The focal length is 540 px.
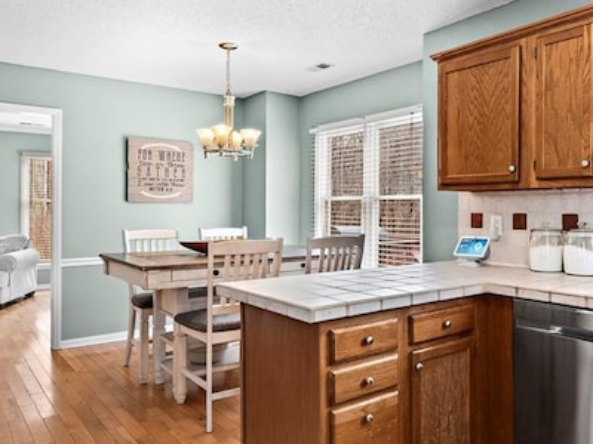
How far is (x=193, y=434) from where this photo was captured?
3073mm

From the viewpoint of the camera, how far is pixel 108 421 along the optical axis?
10.8 ft

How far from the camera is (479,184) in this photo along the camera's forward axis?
9.10ft

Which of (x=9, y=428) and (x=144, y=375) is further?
(x=144, y=375)

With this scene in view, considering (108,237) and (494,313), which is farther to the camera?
(108,237)

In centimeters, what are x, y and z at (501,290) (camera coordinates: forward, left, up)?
(227, -89, -30)

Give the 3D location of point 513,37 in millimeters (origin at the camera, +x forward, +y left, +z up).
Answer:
(2569, -1071, 911)

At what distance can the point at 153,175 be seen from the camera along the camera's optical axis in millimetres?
5484

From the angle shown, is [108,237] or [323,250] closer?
[323,250]

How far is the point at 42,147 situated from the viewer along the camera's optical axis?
876cm

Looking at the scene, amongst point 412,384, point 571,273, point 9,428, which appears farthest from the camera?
point 9,428

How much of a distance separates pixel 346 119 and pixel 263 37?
1.46 m

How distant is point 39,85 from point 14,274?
333 centimetres

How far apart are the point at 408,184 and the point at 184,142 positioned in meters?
2.42

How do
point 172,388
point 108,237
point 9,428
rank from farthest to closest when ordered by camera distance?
point 108,237 → point 172,388 → point 9,428

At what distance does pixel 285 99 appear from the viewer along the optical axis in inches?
226

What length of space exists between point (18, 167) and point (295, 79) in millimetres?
5441

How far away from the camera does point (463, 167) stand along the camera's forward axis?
285cm

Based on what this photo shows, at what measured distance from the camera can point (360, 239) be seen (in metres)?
3.69

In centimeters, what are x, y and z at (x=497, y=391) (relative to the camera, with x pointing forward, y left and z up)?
(231, -89, -75)

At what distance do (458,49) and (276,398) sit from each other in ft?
6.64

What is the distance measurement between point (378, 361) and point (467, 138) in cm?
142

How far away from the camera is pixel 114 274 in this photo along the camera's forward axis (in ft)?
12.9
